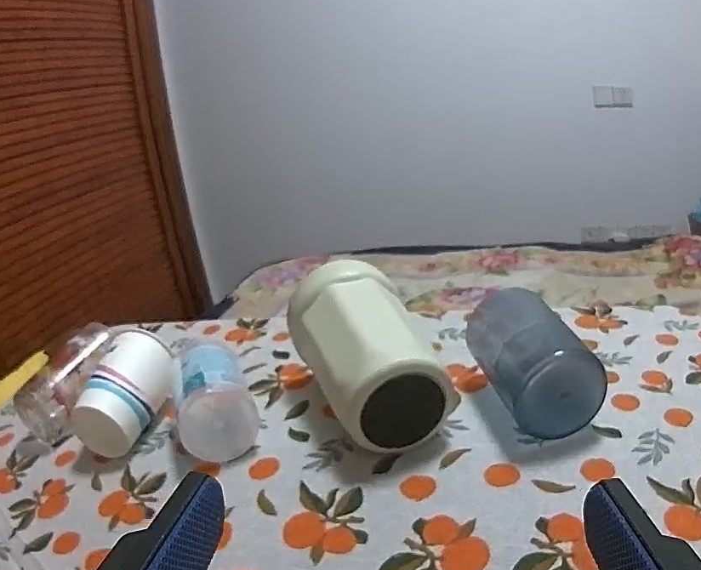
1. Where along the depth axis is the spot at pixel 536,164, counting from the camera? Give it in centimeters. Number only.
207.6
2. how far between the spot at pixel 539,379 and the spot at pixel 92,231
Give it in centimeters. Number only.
111.3
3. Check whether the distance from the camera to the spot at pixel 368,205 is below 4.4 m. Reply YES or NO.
YES
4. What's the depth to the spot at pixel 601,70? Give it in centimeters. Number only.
185.9
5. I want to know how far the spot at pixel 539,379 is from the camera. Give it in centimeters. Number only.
27.5
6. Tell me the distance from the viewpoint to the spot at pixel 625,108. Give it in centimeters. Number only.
188.5
